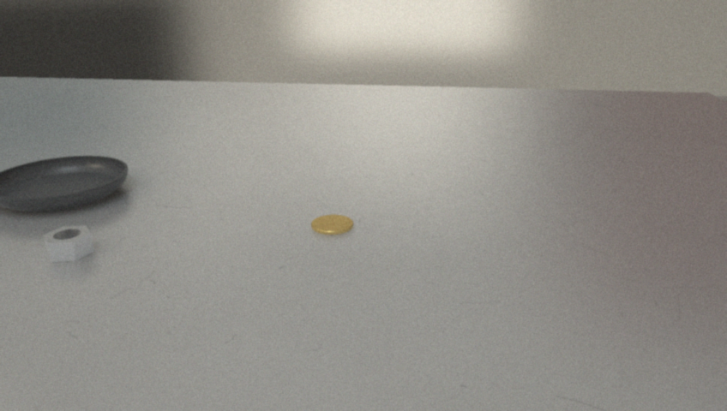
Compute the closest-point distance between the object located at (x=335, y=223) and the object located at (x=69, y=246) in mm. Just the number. 108
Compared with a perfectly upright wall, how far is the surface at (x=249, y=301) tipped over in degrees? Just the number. 90
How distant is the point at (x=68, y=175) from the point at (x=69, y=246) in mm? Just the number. 128
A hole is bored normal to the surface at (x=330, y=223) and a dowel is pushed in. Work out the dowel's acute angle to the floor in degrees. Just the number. 90
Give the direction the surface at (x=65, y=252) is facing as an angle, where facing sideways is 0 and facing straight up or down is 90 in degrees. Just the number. 0
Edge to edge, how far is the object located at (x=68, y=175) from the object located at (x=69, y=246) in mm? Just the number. 41
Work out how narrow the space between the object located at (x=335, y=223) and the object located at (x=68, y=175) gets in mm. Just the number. 127
